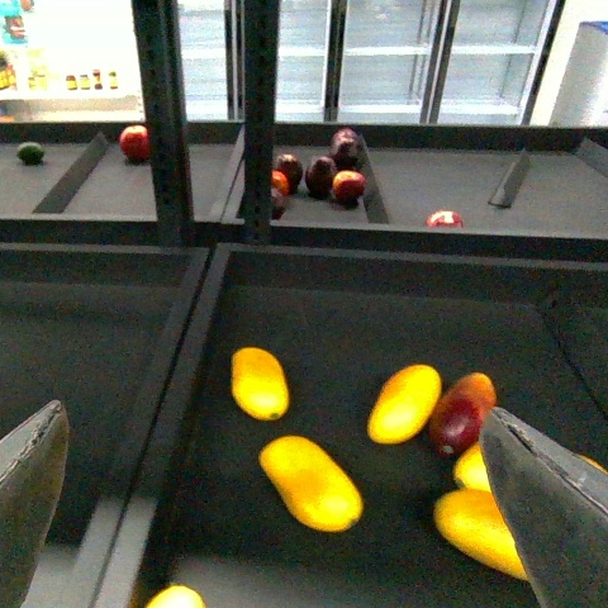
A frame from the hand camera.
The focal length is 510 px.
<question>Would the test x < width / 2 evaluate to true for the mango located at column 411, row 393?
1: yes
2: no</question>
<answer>2</answer>
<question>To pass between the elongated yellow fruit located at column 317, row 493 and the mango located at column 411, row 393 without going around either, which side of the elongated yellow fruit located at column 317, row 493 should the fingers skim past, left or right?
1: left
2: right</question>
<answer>2</answer>
